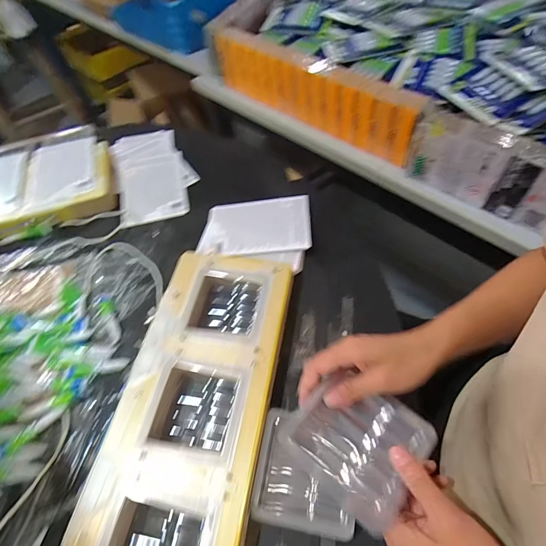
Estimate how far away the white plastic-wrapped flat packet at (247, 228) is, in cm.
55.7
